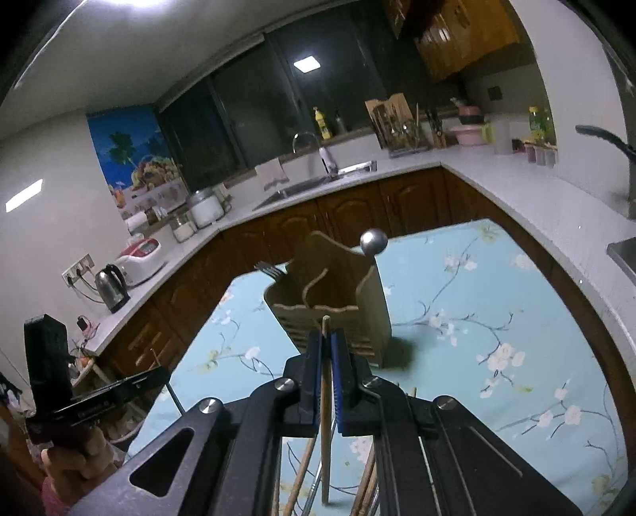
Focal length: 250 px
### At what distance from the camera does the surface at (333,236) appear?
4.7 ft.

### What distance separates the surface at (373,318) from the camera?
1.0 ft.

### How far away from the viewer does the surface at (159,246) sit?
3.9 ft.

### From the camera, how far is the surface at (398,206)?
4.1 ft.

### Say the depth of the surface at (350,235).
4.6 ft.

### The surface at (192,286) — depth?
4.2 ft.

